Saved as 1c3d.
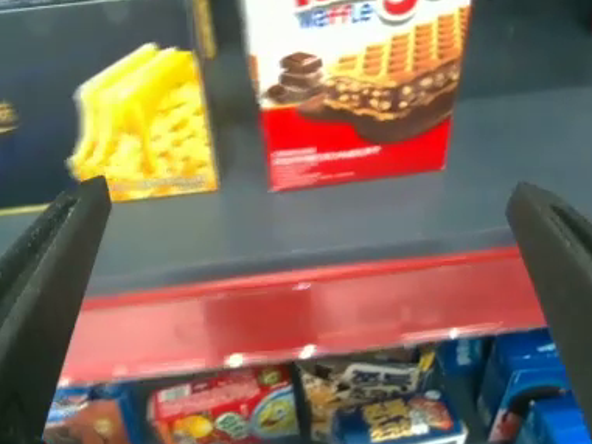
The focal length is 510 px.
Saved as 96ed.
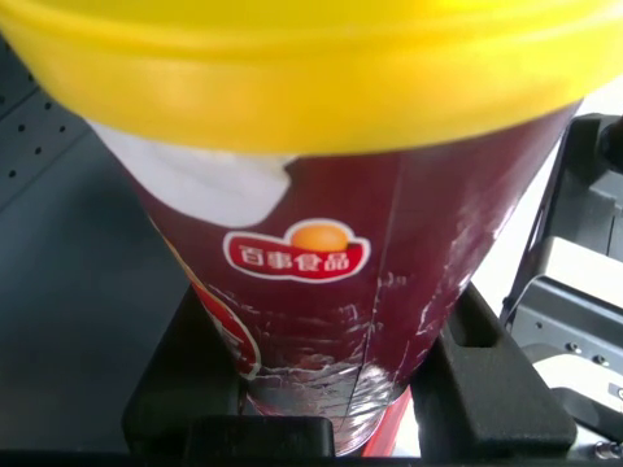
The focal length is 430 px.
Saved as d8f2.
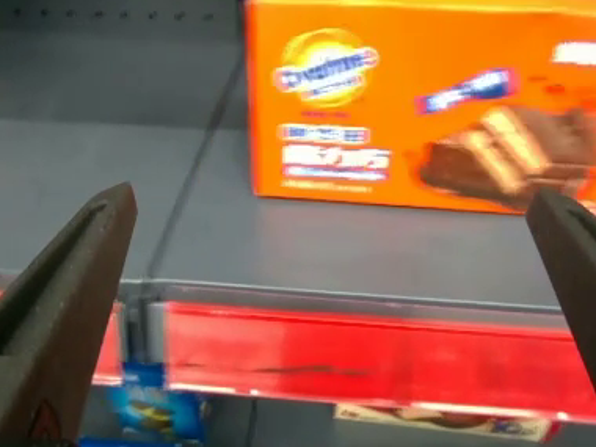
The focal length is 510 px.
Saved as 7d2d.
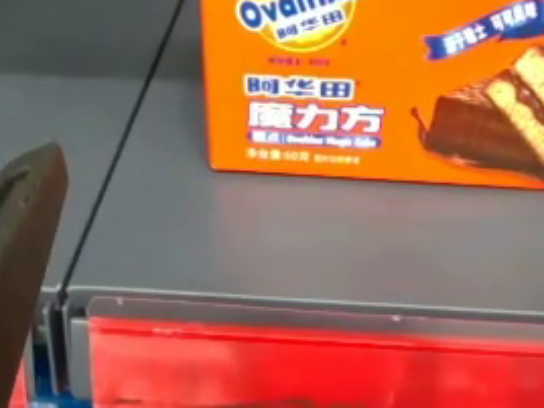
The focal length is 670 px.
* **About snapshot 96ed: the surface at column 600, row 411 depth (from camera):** 35.9 centimeters
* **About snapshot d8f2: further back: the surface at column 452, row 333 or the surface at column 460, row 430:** the surface at column 460, row 430
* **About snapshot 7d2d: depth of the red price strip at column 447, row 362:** 21.9 centimeters
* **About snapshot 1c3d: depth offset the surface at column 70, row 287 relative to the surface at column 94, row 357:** -13.4 centimeters
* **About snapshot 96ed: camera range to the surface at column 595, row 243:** 42.6 centimeters
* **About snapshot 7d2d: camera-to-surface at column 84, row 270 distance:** 23.3 centimeters
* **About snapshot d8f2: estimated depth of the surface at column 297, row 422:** 63.9 centimeters
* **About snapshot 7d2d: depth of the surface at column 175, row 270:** 23.4 centimeters
